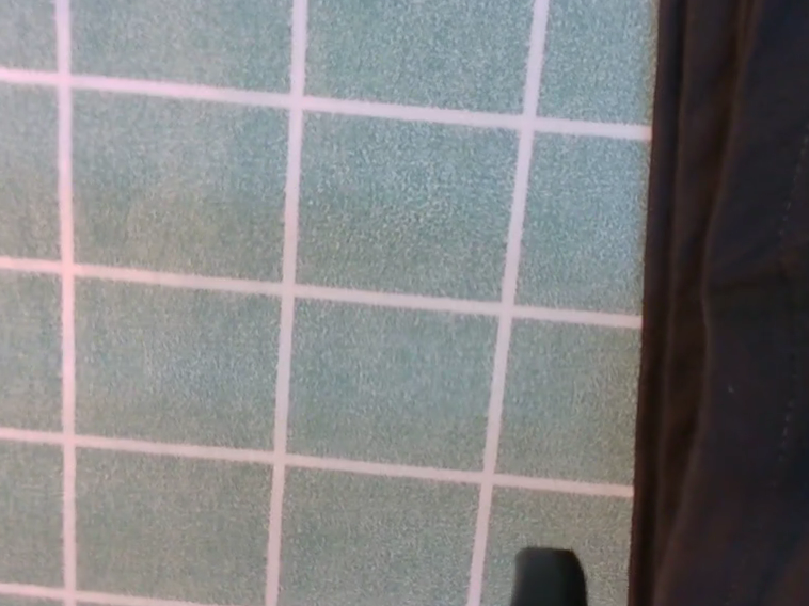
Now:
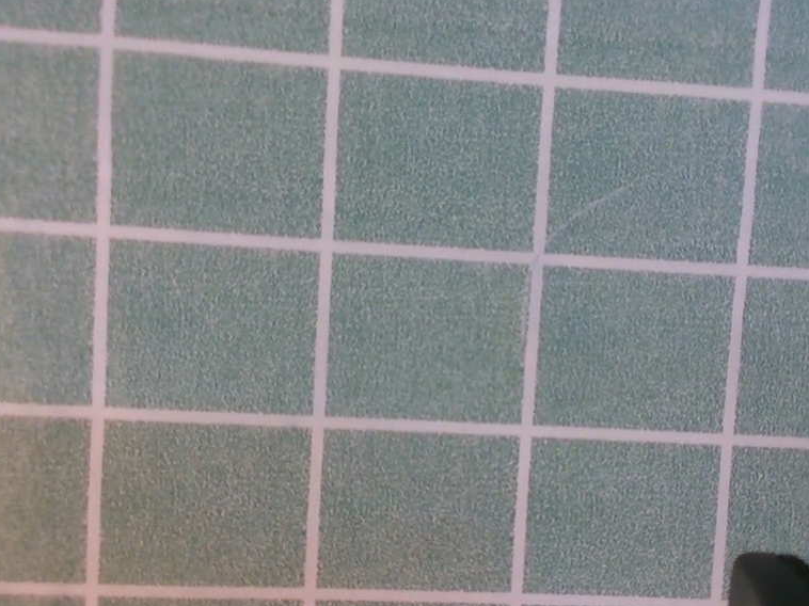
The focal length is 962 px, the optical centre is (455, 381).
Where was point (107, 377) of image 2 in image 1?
[305, 60]
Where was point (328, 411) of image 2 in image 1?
[538, 110]
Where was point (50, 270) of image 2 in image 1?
out of view
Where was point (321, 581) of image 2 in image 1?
[519, 298]
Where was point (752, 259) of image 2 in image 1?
out of view
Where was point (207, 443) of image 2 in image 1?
[407, 140]
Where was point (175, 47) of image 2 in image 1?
out of view
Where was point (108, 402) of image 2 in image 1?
[305, 89]
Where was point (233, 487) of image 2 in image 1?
[432, 190]
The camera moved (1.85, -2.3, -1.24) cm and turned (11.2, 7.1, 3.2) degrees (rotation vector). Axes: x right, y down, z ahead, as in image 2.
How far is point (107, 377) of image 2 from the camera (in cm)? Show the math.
Same point in image 1: (305, 60)
Lens distortion: small
With the camera's turn undone = (305, 60) rotated by (-11.2, -7.1, -3.2) degrees = (177, 265)
Parallax in y = 265 - 377 = -112 px
Pixels from centre = 265 - 381 = -116 px
Depth = (focal length × move down - pixels from centre × move ahead) / parallax = (962 × (-2.3) - (-116) × (-1.24)) / (-112) = (-2212.6 - 143.84) / (-112) = -2356.44 / (-112) = 21.0 cm
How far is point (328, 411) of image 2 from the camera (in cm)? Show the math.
Same point in image 1: (538, 110)
Lens distortion: small
With the camera's turn undone = (538, 110) rotated by (-11.2, -7.1, -3.2) degrees = (408, 304)
Parallax in y = 304 - 411 = -107 px
Pixels from centre = 304 - 381 = -77 px
Depth = (focal length × move down - pixels from centre × move ahead) / parallax = (962 × (-2.3) - (-77) × (-1.24)) / (-107) = (-2212.6 - 95.48) / (-107) = -2308.08 / (-107) = 21.6 cm
